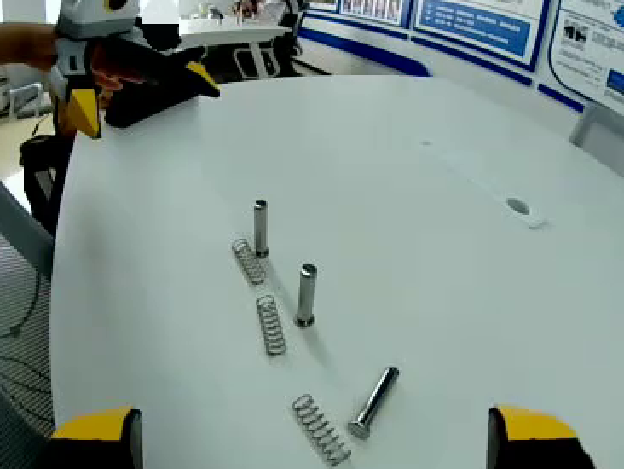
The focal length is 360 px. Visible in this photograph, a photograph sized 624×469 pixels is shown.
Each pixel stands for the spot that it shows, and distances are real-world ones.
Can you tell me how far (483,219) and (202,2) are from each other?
4584 mm

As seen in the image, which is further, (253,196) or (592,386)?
(253,196)

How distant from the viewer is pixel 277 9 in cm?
235.8

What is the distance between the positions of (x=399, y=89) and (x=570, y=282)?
735 mm

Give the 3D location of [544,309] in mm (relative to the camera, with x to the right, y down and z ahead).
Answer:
(242, 77, 313)

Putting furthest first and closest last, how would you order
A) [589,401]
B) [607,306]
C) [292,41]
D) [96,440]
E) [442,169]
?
[292,41]
[442,169]
[607,306]
[589,401]
[96,440]

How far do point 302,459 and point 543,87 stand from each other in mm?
2415

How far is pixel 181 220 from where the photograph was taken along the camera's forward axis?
1.247ft

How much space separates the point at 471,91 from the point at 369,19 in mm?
2531

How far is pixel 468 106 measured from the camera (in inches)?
35.22

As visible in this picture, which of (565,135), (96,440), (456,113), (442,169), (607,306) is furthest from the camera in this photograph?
(565,135)

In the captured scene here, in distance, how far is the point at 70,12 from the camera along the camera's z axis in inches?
8.71

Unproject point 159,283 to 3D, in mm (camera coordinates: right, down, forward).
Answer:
(-139, 44, 305)

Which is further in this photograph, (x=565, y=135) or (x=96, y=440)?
(x=565, y=135)

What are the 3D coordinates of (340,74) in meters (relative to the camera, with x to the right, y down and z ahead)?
(0.309, -1.793, 3.738)

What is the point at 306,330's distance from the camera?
0.28 metres

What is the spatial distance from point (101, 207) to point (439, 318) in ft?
1.31

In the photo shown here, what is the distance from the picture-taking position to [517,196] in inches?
19.62

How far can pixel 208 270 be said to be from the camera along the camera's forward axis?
1.066 ft

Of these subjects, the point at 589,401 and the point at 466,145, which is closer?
the point at 589,401

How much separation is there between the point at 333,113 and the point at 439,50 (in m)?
2.34

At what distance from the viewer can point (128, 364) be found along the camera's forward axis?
0.24 m

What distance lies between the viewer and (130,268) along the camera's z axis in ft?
1.04
